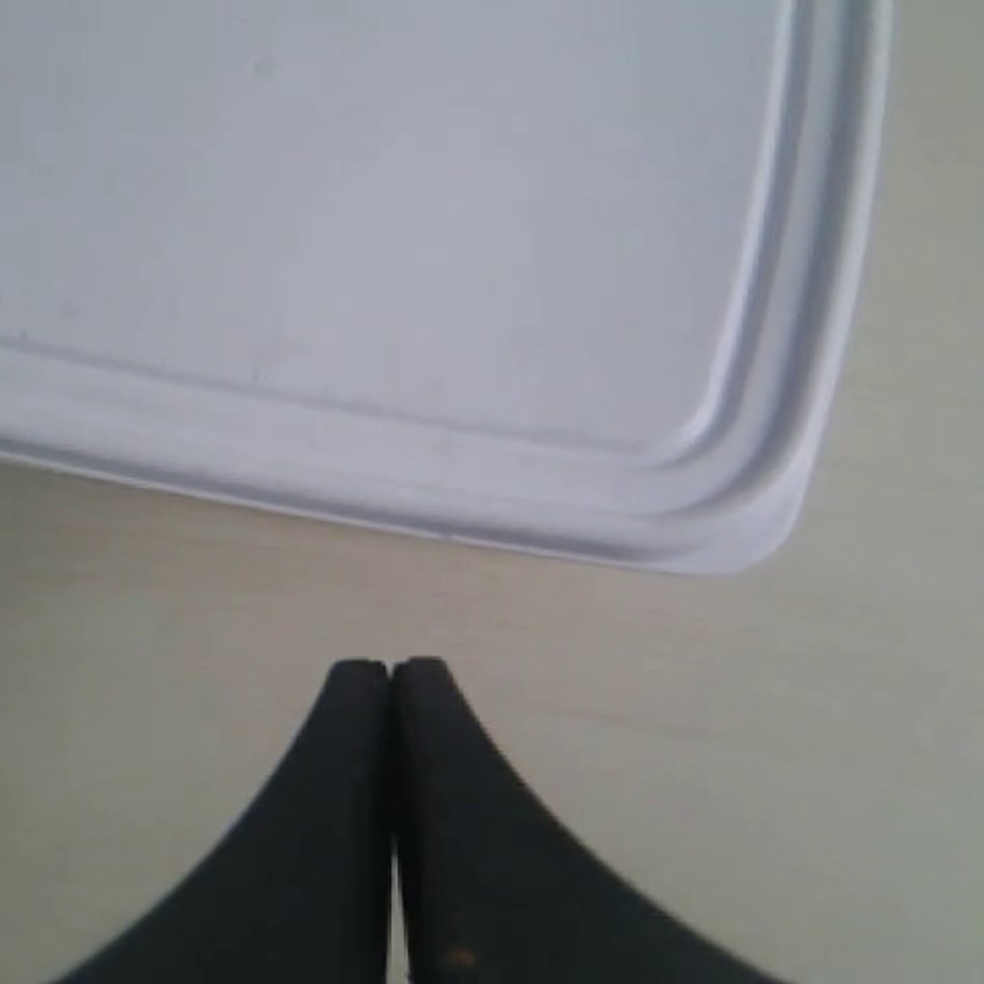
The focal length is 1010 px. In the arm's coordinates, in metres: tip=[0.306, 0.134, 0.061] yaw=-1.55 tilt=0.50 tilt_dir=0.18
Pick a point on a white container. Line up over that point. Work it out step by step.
White container: pixel (488, 271)
Going straight down, the gripper lands at: (413, 671)
Error right in the image ~ 0.012 m
Error up in the image ~ 0.066 m
Image right, in the arm's axes = (cos(yaw), sin(yaw)) = (cos(-1.55), sin(-1.55)) = (0.021, -1.000)
Image up, in the arm's axes = (-sin(yaw), cos(yaw)) = (1.000, 0.021)
Move = error right * image right + error up * image up = 0.012 * (0.021, -1.000) + 0.066 * (1.000, 0.021) = (0.066, -0.011) m
Target = tip + move = (0.306, 0.134) + (0.066, -0.011) = (0.372, 0.123) m
Distance to move = sqrt(0.066**2 + (-0.011)**2) = 0.067 m
Lined up to begin with (within 0.02 m)? 0.067 >= 0.02, so no
